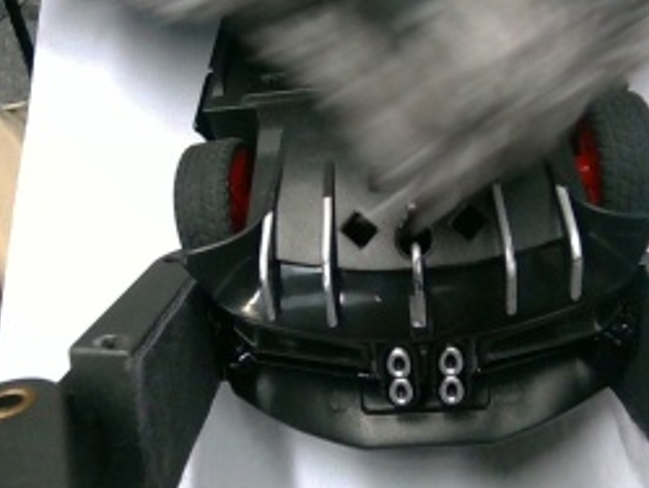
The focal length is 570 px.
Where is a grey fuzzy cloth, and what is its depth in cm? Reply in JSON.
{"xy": [460, 29], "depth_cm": 5.8}
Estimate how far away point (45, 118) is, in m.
0.139
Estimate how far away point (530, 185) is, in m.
0.076
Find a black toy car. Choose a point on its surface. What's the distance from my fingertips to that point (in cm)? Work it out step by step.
Where the fingertips would meet: pixel (402, 269), depth ≈ 11.2 cm
Black toy car: pixel (432, 336), depth ≈ 7.1 cm
Ahead = object depth − fingertip depth = 7.1 − 11.2 = -4.1 cm
Right of the fingertips ≈ 0.1 cm
Down from the fingertips ≈ 0.6 cm
Total distance = √(ahead² + right² + down²) = √((-4.1)² + 0.1² + 0.6²) = 4.1 cm
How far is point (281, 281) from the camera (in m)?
0.075
